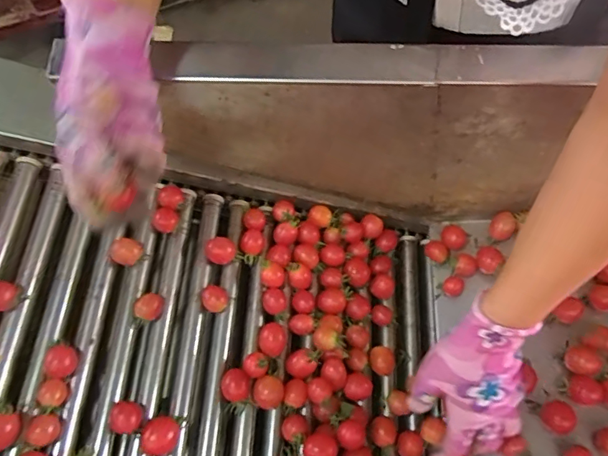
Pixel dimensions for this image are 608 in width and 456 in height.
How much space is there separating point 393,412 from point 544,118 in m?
0.328

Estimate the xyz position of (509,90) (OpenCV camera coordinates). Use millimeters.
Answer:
(169, -113, 398)

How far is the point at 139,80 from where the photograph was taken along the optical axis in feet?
1.210

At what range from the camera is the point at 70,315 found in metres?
0.474

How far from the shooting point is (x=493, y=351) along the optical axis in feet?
1.249

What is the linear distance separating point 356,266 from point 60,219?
317mm

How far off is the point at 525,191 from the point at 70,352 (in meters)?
0.483

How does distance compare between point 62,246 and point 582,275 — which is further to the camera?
point 62,246

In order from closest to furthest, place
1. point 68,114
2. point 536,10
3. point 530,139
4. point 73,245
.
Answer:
1. point 536,10
2. point 68,114
3. point 530,139
4. point 73,245

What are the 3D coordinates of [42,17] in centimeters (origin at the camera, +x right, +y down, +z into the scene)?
(-67.9, -54.8, 129.6)

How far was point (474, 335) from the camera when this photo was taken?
1.268ft

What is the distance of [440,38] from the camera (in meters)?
0.467

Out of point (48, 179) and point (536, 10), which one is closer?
point (536, 10)

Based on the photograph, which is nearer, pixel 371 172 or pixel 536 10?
pixel 536 10

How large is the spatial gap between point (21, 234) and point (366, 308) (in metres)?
0.365

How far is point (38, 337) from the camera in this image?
459 mm

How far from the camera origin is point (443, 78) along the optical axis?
1.297 feet

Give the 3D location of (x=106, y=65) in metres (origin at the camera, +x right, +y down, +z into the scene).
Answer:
(-0.135, -0.111, 0.340)

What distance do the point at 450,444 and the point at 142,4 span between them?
0.433m

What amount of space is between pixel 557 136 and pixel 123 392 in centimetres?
46.6

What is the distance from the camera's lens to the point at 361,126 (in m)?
0.452

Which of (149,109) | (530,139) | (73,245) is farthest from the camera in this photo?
(73,245)

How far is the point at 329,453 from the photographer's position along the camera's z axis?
1.479ft
